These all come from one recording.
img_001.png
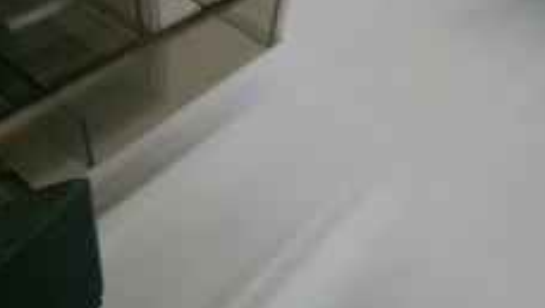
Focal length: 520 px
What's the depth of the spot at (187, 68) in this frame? The photo places the spot at (187, 68) at a depth of 14.3 centimetres.
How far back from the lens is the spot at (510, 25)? The spot at (510, 25) appears at a camera distance of 34.4 centimetres.
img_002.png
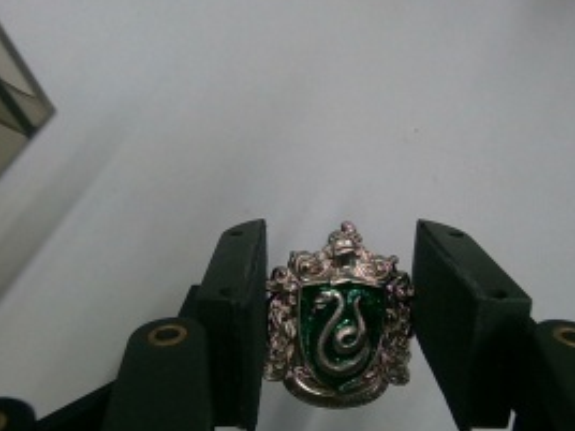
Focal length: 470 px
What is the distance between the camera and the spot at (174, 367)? The camera's distance to the spot at (174, 367) comes out to 6.2 centimetres.
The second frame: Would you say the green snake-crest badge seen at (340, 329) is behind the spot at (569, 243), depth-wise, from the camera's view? nope
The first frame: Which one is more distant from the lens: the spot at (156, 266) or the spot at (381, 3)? In terms of distance to the camera, between the spot at (156, 266) and the spot at (381, 3) the larger belongs to the spot at (381, 3).
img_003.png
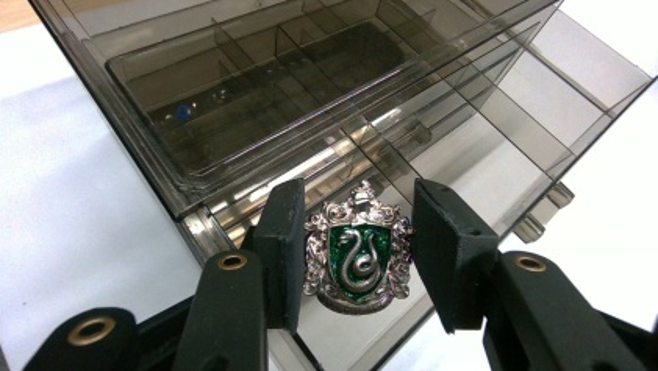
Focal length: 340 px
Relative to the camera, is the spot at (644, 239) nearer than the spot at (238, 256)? nope
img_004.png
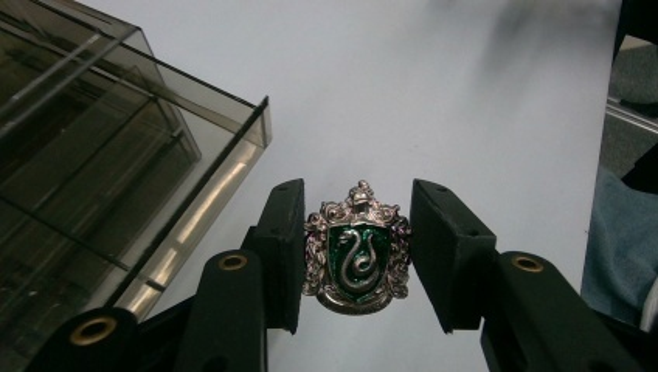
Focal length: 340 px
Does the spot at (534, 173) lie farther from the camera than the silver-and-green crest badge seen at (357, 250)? yep
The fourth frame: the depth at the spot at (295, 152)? The spot at (295, 152) is at a depth of 24.3 centimetres.
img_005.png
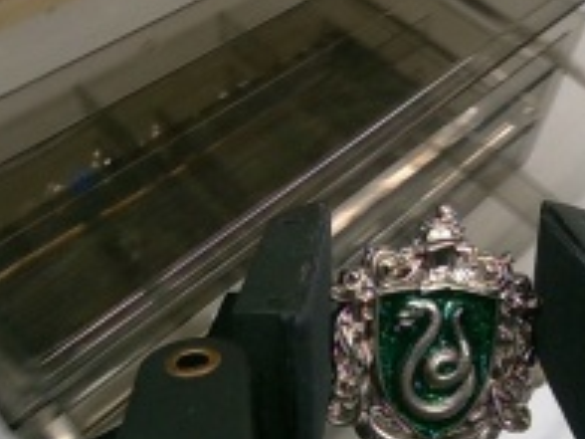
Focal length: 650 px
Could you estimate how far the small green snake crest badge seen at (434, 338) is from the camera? The camera sees the small green snake crest badge seen at (434, 338) at a depth of 8.3 centimetres.
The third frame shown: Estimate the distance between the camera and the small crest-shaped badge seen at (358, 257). The camera sees the small crest-shaped badge seen at (358, 257) at a depth of 8.5 centimetres.
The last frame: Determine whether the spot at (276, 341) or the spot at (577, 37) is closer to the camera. Of the spot at (276, 341) and the spot at (577, 37), the shallower in depth is the spot at (276, 341).
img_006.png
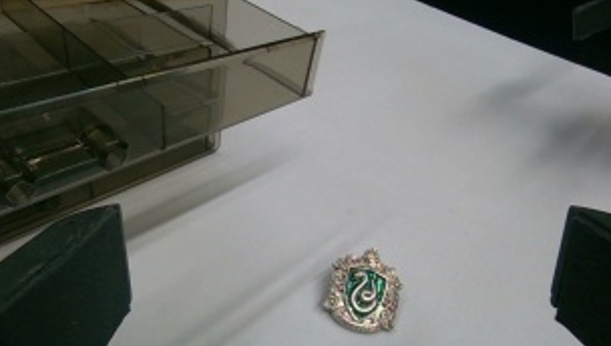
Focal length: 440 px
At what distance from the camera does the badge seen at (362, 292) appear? The badge seen at (362, 292) lies at roughly 19.7 centimetres from the camera.
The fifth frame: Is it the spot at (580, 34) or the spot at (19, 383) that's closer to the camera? Of the spot at (580, 34) and the spot at (19, 383), the one in front from the camera's view is the spot at (19, 383).
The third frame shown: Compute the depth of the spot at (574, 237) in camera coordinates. Relative to the camera, the spot at (574, 237) sits at a depth of 24.1 centimetres.
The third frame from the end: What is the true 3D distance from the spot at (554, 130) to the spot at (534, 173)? Measured in 3D, the distance from the spot at (554, 130) to the spot at (534, 173) is 5.0 centimetres.
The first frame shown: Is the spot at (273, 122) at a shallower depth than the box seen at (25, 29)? nope
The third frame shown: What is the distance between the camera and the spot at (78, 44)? The distance from the camera to the spot at (78, 44) is 12.3 centimetres.
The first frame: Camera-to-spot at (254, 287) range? The camera's distance to the spot at (254, 287) comes out to 19.8 centimetres.
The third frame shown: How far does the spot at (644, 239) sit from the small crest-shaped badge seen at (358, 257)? In the real scene, the small crest-shaped badge seen at (358, 257) and the spot at (644, 239) are separated by 28.3 centimetres, point to point.
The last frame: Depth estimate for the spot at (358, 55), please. Seen from the camera, the spot at (358, 55) lies at a depth of 44.3 centimetres.
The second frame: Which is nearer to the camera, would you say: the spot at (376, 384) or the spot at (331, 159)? From the camera's viewpoint, the closer of the spot at (376, 384) and the spot at (331, 159) is the spot at (376, 384).
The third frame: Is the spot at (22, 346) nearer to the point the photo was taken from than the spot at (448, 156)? yep
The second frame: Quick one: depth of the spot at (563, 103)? Seen from the camera, the spot at (563, 103) lies at a depth of 19.1 centimetres.
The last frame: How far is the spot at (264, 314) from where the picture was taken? Measured from the camera, the spot at (264, 314) is 18.9 centimetres away.
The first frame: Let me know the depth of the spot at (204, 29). The distance from the camera to the spot at (204, 29) is 13.8 centimetres.
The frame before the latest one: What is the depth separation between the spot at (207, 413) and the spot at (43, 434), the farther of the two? The distance from the camera to the spot at (43, 434) minus the distance to the spot at (207, 413) comes out to 9.1 centimetres.
